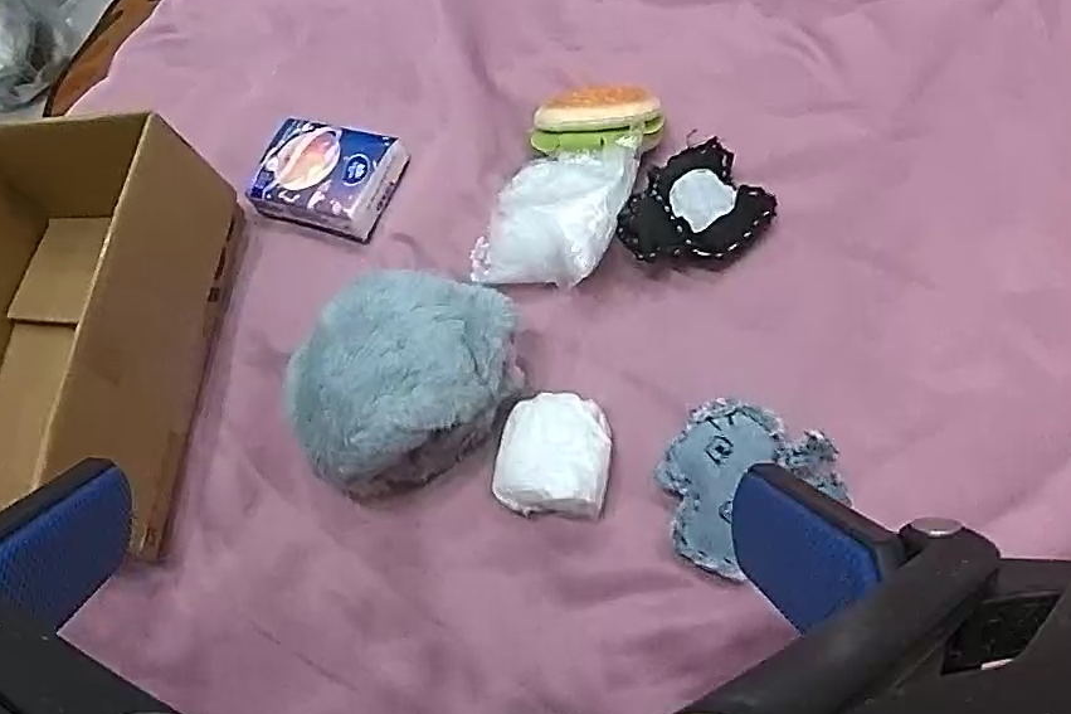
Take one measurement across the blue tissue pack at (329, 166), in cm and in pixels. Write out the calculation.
True size ≈ 5.6 cm
Edges: (312, 230), (340, 126)
Apparent size = sqrt((340 - 312)^2 + (230 - 126)^2) = 108 px
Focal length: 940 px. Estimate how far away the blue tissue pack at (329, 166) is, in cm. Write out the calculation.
Distance = focal length * true size / apparent size = 940 * 5.6 / 108 = 48.7 cm
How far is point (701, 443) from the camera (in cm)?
32.9
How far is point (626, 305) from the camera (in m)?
0.395
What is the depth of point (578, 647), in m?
0.325
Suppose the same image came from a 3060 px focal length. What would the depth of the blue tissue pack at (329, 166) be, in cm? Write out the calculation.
Distance = focal length * true size / apparent size = 3060 * 5.6 / 108 = 158.7 cm
